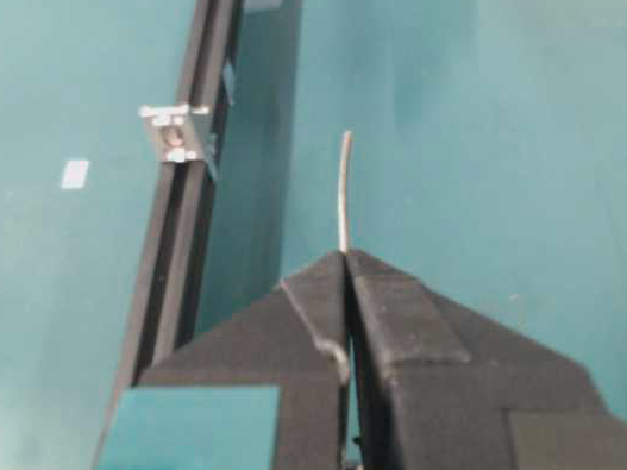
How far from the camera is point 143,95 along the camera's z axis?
40.8 cm

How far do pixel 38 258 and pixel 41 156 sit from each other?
0.215 ft

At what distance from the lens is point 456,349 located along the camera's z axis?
90 mm

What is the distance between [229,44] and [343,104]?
0.063 metres

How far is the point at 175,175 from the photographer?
320 millimetres

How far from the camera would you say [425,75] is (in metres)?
0.392

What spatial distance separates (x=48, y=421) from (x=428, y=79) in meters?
0.238

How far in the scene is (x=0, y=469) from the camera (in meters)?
0.289

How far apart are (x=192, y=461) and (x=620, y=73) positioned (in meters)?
0.359

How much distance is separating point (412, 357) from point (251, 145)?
298 mm

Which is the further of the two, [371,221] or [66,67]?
[66,67]

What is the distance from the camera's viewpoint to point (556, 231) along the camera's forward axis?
1.058 ft

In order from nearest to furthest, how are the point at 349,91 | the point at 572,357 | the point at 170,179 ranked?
the point at 572,357 → the point at 170,179 → the point at 349,91

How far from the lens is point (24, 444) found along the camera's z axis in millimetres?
294

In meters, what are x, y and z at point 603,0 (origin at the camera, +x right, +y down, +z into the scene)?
(0.154, -0.124, 0.409)

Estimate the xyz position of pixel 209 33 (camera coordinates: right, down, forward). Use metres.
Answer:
(-0.050, -0.098, 0.377)

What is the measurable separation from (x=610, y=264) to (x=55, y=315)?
0.759ft

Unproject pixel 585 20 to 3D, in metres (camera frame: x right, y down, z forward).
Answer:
(0.142, -0.111, 0.402)

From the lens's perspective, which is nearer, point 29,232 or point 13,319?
point 13,319

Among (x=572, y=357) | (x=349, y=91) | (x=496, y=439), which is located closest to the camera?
(x=496, y=439)

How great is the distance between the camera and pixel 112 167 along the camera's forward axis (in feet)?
1.243

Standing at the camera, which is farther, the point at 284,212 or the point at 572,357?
the point at 284,212

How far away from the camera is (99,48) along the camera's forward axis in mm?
437
